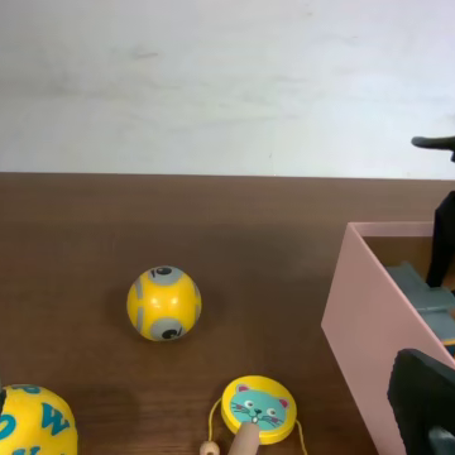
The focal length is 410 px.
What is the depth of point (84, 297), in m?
0.37
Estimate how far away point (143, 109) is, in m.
0.57
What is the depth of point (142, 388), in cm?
29.2
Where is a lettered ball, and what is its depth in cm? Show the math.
Pixel: (163, 305)
Opposite edges: (137, 330), (190, 278)
Apparent size = √((190 - 137)² + (330 - 278)²) = 74 px
Real size ≈ 5.7 cm
Depth = focal length × real size / apparent size = 410 × 5.7 / 74 = 31.6 cm
